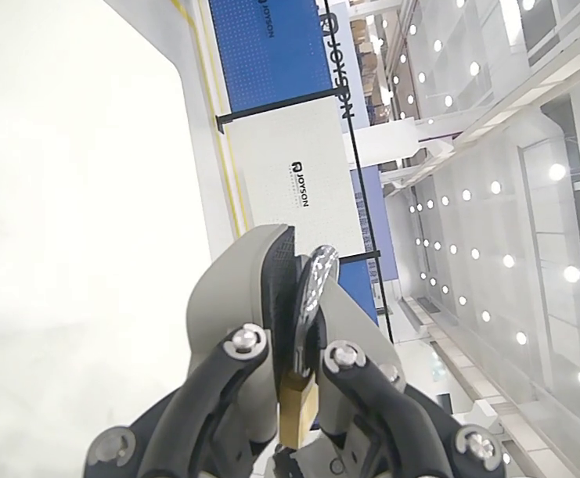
Is distance camera to point column 372, row 428 smaller than 0.2 m?
Answer: yes
How much farther from the viewer is point column 502, row 271 than point column 106, row 339? Answer in a sentence.
Answer: How much farther point column 502, row 271 is than point column 106, row 339 from the camera: 5.77 m.
hey which is further back, point column 274, row 17 or point column 522, row 25
Answer in a sentence.
Answer: In terms of distance to the camera, between point column 274, row 17 and point column 522, row 25 the larger belongs to point column 522, row 25.
I'd like to know which is nearer the camera: point column 142, row 477 or point column 563, row 103. Answer in a sentence.
Answer: Of point column 142, row 477 and point column 563, row 103, the camera is closer to point column 142, row 477.
Judging from the image, how far is point column 563, row 103 from point column 142, row 477? Answer in a sentence.
Answer: The distance separating point column 563, row 103 and point column 142, row 477 is roughly 6.11 m.
I want to know how far point column 522, row 25 is from point column 372, row 428. Answer in a sentence.
Answer: The 3D distance between point column 522, row 25 and point column 372, row 428 comes to 6.20 m.
